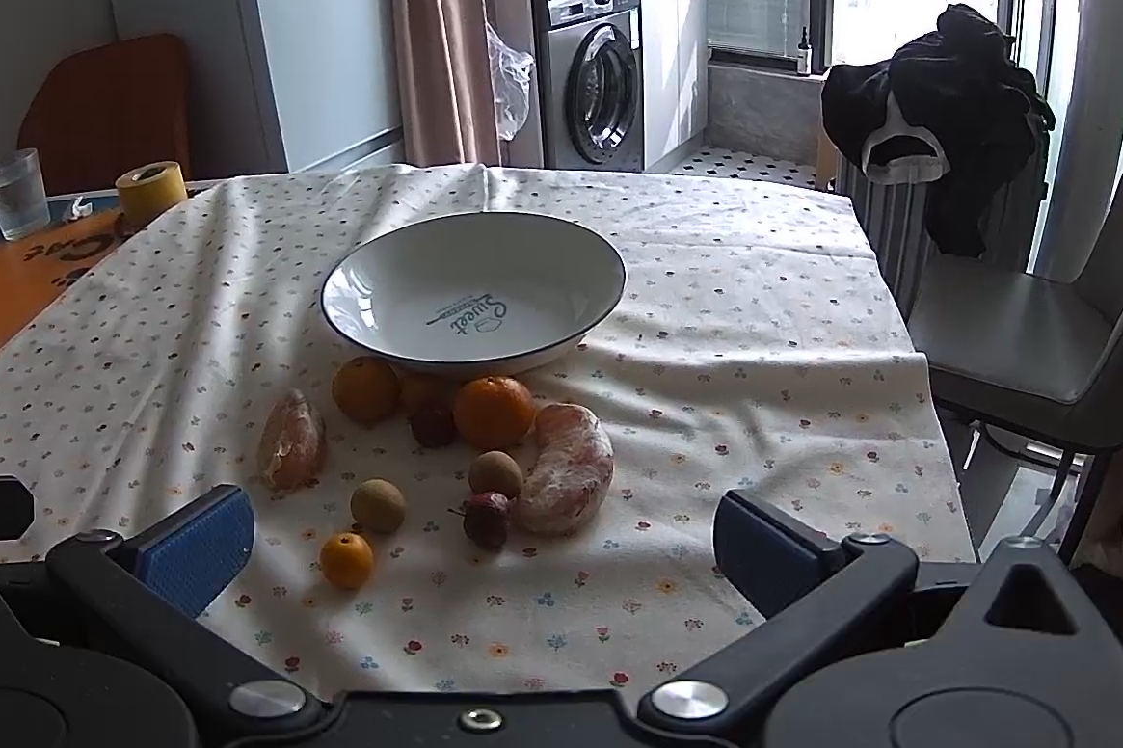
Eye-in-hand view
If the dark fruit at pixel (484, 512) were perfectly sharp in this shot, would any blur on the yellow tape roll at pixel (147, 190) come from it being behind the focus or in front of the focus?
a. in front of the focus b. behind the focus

b

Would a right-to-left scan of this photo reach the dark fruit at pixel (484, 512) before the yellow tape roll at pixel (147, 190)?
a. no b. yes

b

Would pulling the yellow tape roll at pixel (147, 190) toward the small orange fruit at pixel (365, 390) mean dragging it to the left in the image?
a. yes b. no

b

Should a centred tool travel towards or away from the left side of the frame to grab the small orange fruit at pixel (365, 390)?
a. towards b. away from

a

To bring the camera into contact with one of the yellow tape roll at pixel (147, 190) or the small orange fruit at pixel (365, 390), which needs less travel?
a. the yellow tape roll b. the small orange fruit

b

